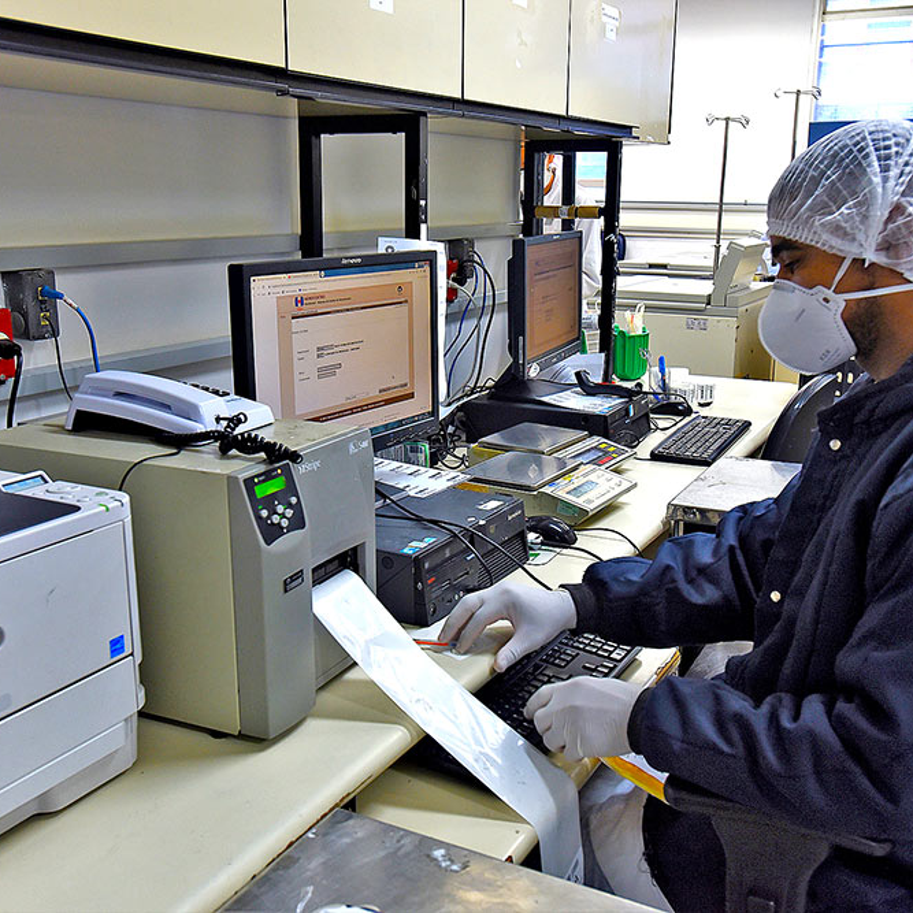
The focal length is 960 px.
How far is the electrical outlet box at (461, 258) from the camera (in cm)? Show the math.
Edge pixels: (461, 238), (462, 285)
Physical size parallel to the image plane ≈ 13.3 cm
Size in pixels = sqrt((462 - 461)^2 + (285 - 238)^2) = 47 px
Distance = focal length * physical size / size in pixels = 960 * 13.3 / 47 = 271.7 cm
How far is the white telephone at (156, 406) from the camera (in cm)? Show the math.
Edge pixels: (70, 402), (270, 409)
Physical size parallel to the image plane ≈ 24.9 cm
Size in pixels = sqrt((270 - 70)^2 + (409 - 402)^2) = 200 px
Distance = focal length * physical size / size in pixels = 960 * 24.9 / 200 = 119.5 cm
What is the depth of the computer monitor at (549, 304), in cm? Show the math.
Edge pixels: (544, 234), (544, 369)
Physical size parallel to the image plane ≈ 34.1 cm
Size in pixels = 369 - 234 = 135 px
Distance = focal length * physical size / size in pixels = 960 * 34.1 / 135 = 242.5 cm
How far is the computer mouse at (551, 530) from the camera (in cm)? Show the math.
Edge pixels: (526, 522), (577, 540)
Physical size parallel to the image plane ≈ 9.8 cm
Size in pixels = sqrt((577 - 526)^2 + (540 - 522)^2) = 54 px
Distance = focal length * physical size / size in pixels = 960 * 9.8 / 54 = 174.2 cm
